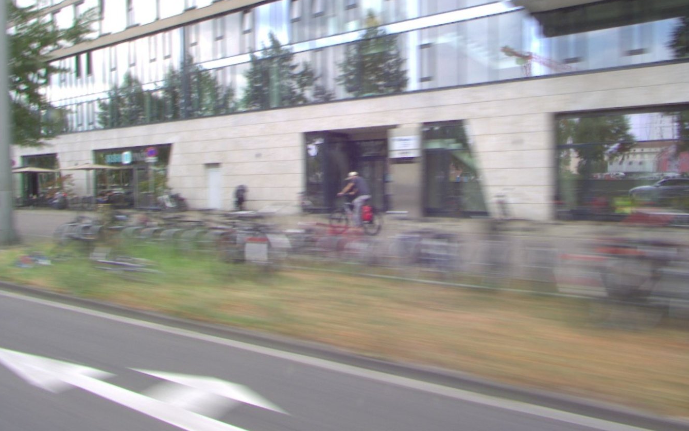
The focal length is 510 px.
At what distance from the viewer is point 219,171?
2718 centimetres

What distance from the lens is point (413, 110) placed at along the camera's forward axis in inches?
787

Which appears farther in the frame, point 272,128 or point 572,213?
point 272,128

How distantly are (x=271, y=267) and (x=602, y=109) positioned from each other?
13433 mm

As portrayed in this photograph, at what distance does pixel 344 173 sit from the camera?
2637cm

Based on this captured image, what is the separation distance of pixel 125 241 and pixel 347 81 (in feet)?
46.6

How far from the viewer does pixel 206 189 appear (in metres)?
27.6

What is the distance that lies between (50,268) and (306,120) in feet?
52.1

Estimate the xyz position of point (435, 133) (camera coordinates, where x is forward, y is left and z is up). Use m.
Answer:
(21.35, -3.89, 3.39)

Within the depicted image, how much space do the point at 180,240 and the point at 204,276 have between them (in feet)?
8.64

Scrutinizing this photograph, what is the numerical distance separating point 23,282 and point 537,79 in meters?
15.8

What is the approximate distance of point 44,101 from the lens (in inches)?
708

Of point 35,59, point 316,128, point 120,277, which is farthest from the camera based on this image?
point 316,128

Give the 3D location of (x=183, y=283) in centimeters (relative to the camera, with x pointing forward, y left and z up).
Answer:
(750, 233, -94)

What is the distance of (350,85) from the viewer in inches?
910

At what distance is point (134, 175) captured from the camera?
102ft

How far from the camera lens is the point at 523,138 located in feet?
57.7

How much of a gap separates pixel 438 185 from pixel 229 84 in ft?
51.7

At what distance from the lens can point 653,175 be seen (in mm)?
15825

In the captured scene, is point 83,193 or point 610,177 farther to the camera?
point 83,193

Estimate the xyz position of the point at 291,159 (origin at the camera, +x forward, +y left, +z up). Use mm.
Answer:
(23894, 2499, 2548)

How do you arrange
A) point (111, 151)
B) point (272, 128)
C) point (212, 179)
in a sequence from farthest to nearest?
point (111, 151)
point (212, 179)
point (272, 128)

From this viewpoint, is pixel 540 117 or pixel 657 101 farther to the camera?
pixel 540 117
